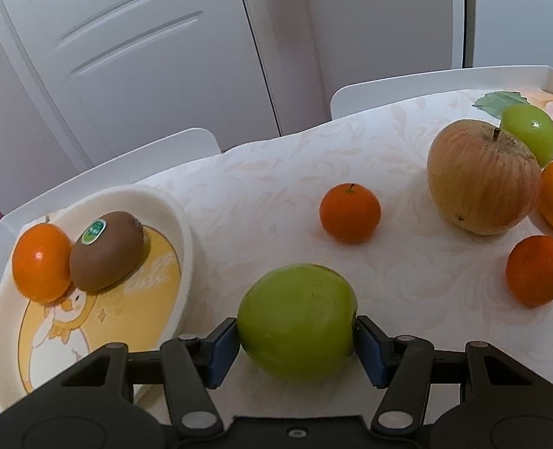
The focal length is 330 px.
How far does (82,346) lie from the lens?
0.188 meters

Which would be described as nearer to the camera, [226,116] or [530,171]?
[530,171]

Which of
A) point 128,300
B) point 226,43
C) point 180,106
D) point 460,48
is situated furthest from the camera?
point 180,106

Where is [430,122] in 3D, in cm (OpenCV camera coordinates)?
(13.3, -9.2, 26.2)

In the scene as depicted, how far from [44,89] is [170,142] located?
107.1 cm

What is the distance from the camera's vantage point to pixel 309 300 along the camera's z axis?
126 millimetres

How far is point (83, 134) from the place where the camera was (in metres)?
1.086

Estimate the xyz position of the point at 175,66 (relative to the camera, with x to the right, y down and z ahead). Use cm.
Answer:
(-34.6, -53.7, 99.7)

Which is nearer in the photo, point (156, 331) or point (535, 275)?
point (535, 275)

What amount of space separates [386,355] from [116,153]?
131.5cm

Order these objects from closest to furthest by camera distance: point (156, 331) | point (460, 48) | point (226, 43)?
point (156, 331), point (460, 48), point (226, 43)

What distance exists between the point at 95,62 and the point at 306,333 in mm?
1175

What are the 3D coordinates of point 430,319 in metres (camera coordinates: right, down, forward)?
(0.080, 0.049, 0.156)

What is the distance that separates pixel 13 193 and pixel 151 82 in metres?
0.585

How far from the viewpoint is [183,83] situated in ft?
3.434

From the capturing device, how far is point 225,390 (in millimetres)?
156

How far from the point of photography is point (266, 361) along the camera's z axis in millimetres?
125

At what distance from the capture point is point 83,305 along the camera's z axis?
0.212m

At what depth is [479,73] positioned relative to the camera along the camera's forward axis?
25.9 centimetres

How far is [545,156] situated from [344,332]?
0.203 meters

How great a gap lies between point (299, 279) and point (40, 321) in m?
0.222

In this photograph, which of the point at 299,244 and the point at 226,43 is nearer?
the point at 299,244

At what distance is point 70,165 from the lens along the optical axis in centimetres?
112.8
